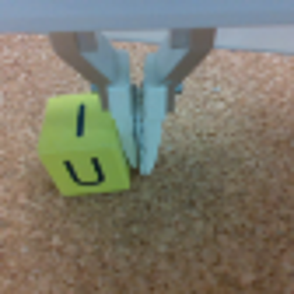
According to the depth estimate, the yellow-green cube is 6.6 in from the camera.
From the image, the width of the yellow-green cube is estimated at 1.4 in.
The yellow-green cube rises 1.1 in from the work surface.
